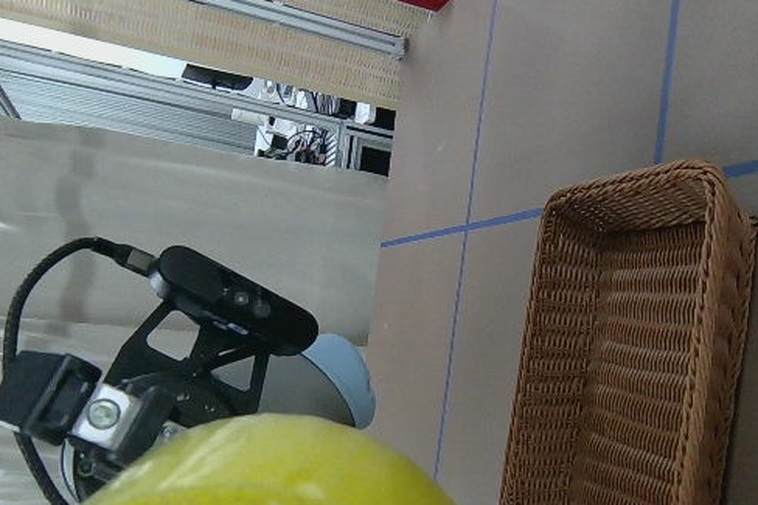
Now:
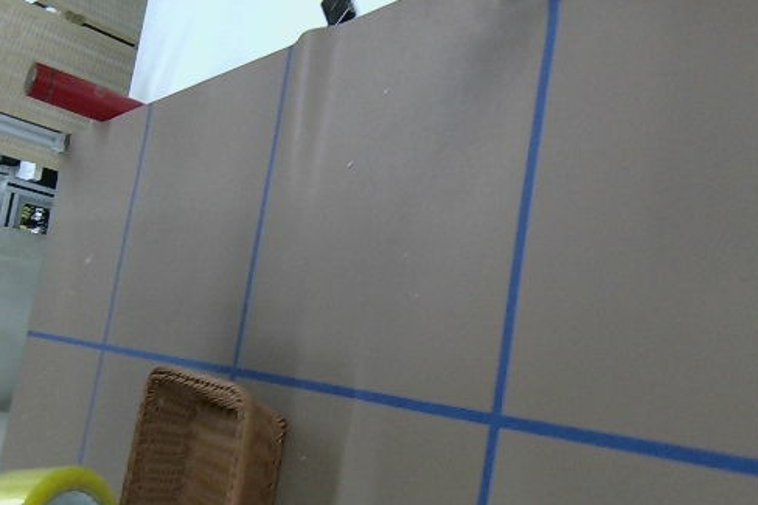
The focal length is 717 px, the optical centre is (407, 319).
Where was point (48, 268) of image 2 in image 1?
[398, 174]
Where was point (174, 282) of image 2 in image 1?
[553, 120]
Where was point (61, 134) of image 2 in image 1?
[400, 38]
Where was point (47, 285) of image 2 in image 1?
[398, 191]
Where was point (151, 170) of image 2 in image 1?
[508, 17]
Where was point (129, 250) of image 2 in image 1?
[489, 114]
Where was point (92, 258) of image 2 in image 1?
[445, 143]
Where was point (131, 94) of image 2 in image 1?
out of view
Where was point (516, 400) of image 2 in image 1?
out of view
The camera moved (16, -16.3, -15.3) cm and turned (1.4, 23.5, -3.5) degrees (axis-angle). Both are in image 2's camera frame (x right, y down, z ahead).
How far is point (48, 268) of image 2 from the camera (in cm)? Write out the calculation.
Match in image 1: (398, 174)
Lens distortion: small
Without the rotation = (398, 174) rotated by (-1.4, -23.5, 3.5) degrees = (95, 170)
Disparity in y = 170 - 268 = -98 px
Pixels from centre = 170 - 319 = -149 px
Depth = (focal length · move down - pixels from centre · move ahead) / disparity = (717 · (-16.3) - (-149) · (-15.3)) / (-98) = (-11687.1 - 2279.7) / (-98) = -13966.8 / (-98) = 142.5 cm
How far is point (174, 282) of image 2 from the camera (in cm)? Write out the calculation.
Match in image 1: (553, 120)
Lens distortion: small
Without the rotation = (553, 120) rotated by (-1.4, -23.5, 3.5) degrees = (266, 139)
Disparity in y = 139 - 282 = -143 px
Pixels from centre = 139 - 319 = -180 px
Depth = (focal length · move down - pixels from centre · move ahead) / disparity = (717 · (-16.3) - (-180) · (-15.3)) / (-143) = (-11687.1 - 2754) / (-143) = -14441.1 / (-143) = 101.0 cm
